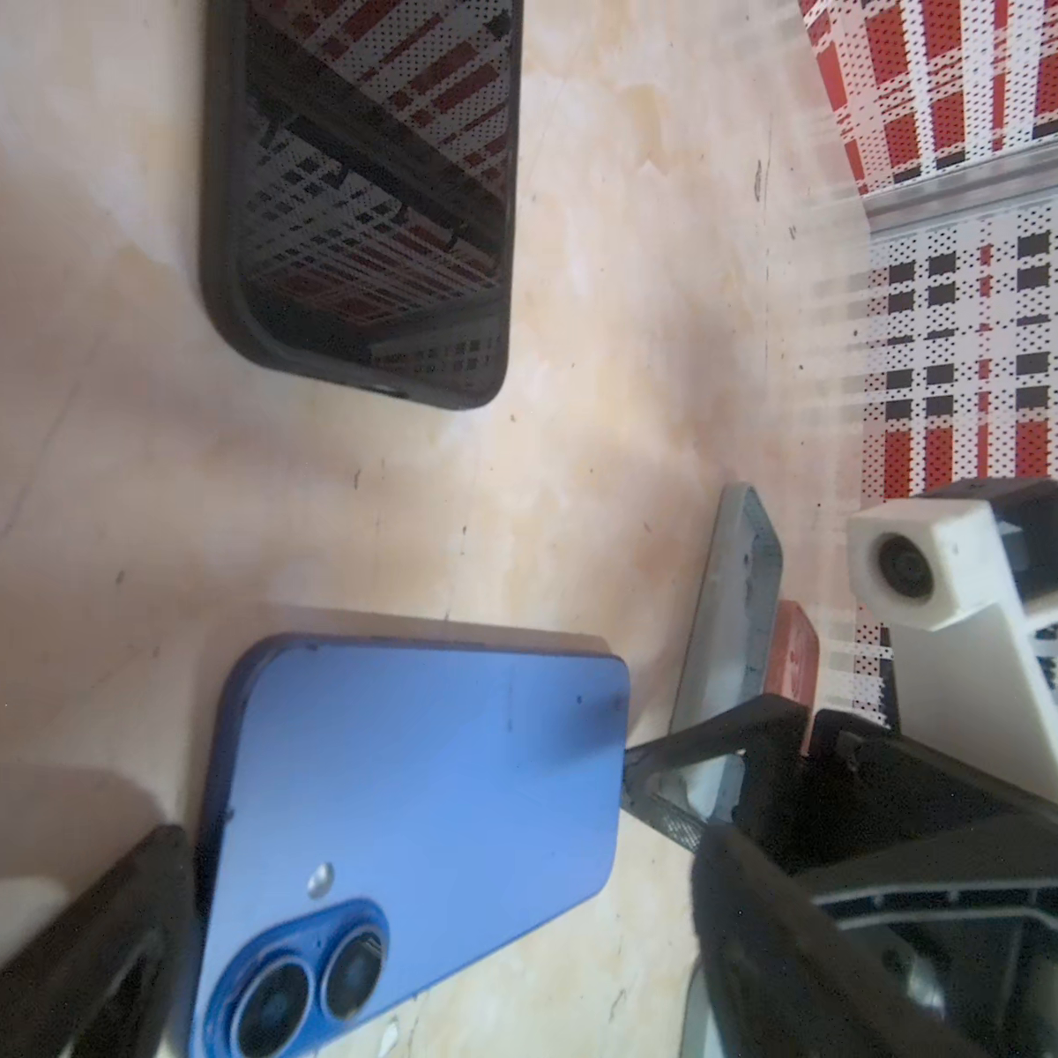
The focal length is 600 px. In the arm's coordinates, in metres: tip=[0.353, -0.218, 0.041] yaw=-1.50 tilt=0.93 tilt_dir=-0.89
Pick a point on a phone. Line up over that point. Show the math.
Phone: at (408, 813)
Spot straight below the gripper: (331, 814)
Offset right in the picture ≈ 0.021 m
Offset up in the picture ≈ -0.006 m
Picture right, in the arm's axes = (cos(yaw), sin(yaw)) = (cos(-1.50), sin(-1.50)) = (0.071, -0.997)
Picture up, in the arm's axes = (-sin(yaw), cos(yaw)) = (0.997, 0.071)
Move = offset right × picture right + offset up × picture up = 0.021 × (0.071, -0.997) + (-0.006) × (0.997, 0.071) = (-0.004, -0.021) m
New position = tip + move = (0.353, -0.218) + (-0.004, -0.021) = (0.349, -0.239) m
Distance to move = √((-0.004)² + (-0.021)²) = 0.021 m
Lined up before the move (within 0.02 m)? 0.021 ≥ 0.02, so no
